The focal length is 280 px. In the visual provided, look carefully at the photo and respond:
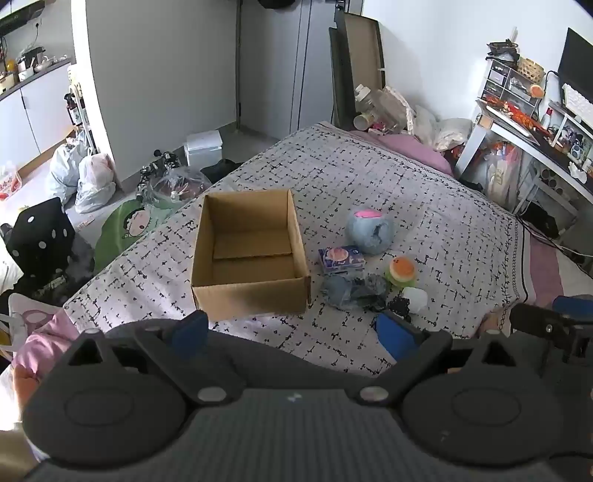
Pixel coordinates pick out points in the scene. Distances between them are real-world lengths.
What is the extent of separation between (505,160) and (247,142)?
4.735 ft

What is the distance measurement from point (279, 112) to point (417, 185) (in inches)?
45.35

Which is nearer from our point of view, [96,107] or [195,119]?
[96,107]

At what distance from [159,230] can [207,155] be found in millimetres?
990

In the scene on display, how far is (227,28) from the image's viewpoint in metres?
1.21

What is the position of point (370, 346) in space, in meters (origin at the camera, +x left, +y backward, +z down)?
(-0.114, -0.381, 0.145)

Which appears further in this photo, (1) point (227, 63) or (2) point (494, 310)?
(1) point (227, 63)

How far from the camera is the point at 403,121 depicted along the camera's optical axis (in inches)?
34.18

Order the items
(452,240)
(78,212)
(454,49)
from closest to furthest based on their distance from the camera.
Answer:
1. (452,240)
2. (454,49)
3. (78,212)

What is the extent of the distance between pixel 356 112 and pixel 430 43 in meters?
0.50

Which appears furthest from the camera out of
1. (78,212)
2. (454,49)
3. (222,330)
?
(78,212)

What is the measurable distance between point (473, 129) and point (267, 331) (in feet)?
2.54

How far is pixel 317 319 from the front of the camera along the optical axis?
411 mm

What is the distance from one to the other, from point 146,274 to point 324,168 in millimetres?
487

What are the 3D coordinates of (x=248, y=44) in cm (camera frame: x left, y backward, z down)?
(27.3, -130.9, -121.6)

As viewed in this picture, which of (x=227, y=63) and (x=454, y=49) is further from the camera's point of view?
(x=227, y=63)

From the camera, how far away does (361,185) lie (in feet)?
2.12

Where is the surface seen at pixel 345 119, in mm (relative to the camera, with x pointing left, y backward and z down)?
(-192, -924, -470)

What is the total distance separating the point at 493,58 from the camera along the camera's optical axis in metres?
0.62

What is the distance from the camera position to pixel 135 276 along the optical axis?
433 mm

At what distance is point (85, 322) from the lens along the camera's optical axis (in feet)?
1.19

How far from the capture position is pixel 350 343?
38.4 cm

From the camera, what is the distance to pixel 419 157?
78.4 cm
